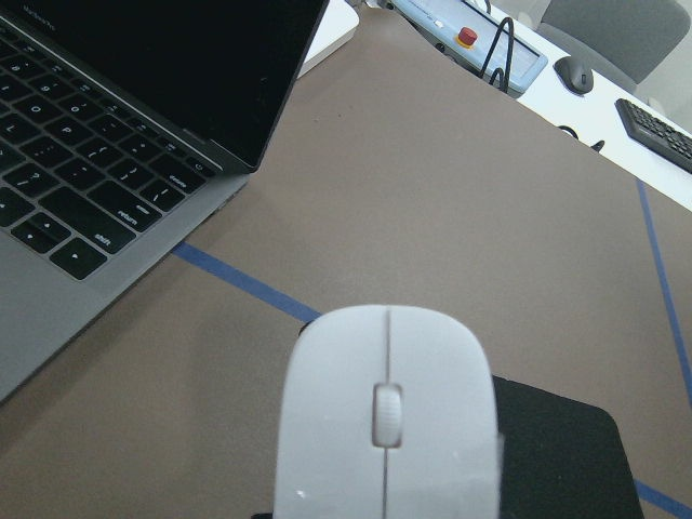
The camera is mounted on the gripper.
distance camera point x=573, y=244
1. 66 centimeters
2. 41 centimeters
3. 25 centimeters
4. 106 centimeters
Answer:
2. 41 centimeters
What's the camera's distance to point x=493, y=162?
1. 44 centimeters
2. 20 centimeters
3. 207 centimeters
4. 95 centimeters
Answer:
1. 44 centimeters
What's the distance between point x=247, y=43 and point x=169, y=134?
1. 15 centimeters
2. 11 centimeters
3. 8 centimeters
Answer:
3. 8 centimeters
